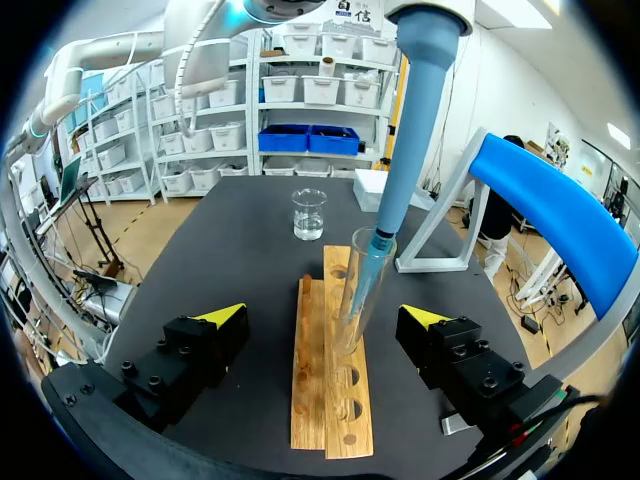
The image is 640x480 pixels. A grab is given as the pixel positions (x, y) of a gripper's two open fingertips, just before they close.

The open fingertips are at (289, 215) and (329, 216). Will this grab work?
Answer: Yes

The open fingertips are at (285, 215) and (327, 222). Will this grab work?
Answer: Yes

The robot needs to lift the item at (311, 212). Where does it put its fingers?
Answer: [[285, 217], [332, 218]]

